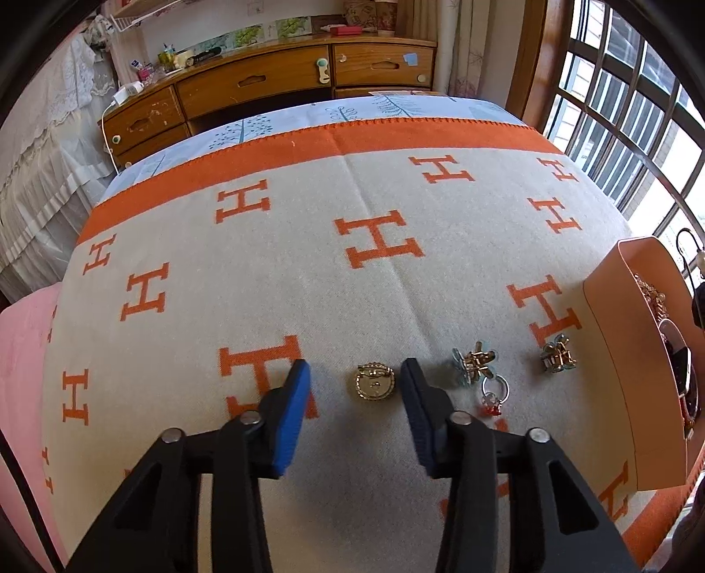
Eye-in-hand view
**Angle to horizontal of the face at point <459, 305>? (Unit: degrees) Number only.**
0

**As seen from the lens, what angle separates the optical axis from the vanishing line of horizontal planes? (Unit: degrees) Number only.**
57

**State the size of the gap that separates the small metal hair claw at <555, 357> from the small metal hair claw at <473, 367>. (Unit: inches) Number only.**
1.3

